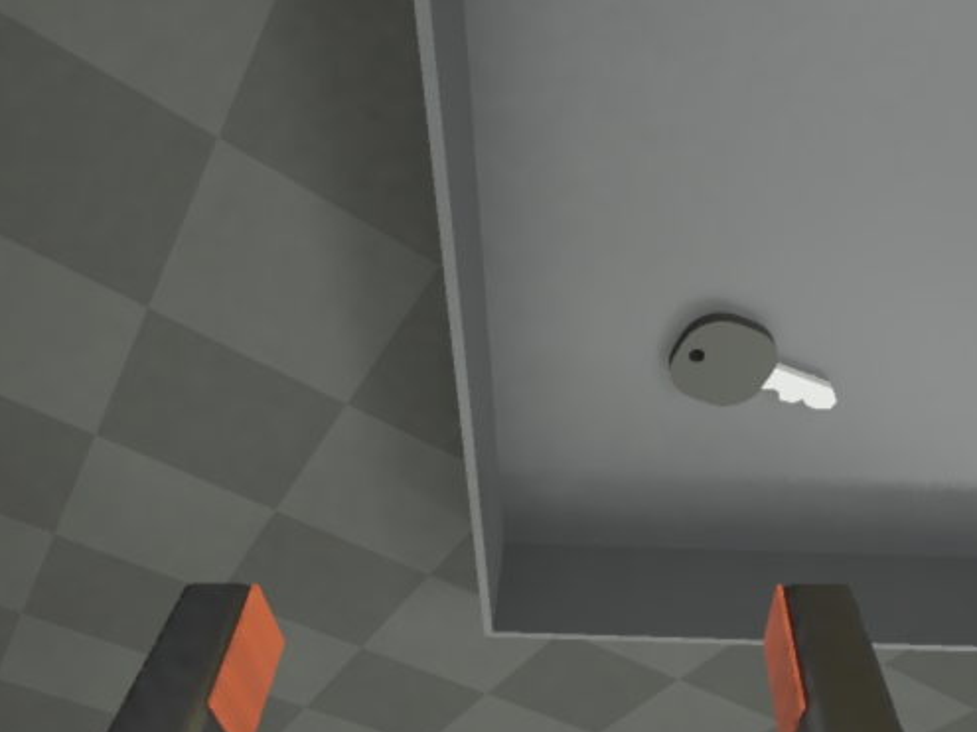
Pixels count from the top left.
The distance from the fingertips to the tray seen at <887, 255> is 4.7 inches.
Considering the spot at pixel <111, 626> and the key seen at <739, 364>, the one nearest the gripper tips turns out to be the key seen at <739, 364>.
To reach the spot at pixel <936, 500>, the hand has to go right.
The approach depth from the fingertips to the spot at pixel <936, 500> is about 3.7 inches.
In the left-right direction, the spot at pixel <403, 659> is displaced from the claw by 2.4 inches left.
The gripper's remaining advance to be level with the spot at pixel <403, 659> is 3.8 inches.
